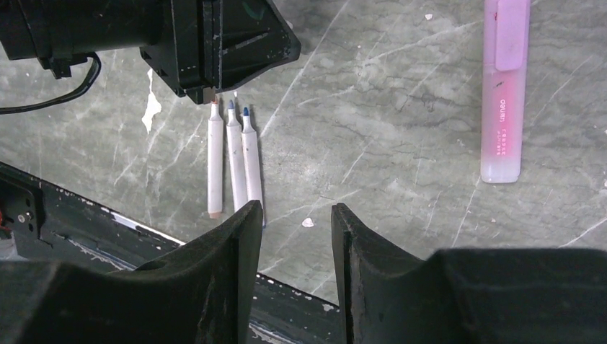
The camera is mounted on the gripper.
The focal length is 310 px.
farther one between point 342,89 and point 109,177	point 109,177
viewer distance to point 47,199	37.2 centimeters
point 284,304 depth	31.1 centimeters
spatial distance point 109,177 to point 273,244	19.2 centimeters
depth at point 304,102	24.4 centimeters
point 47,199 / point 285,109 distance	32.3 centimeters
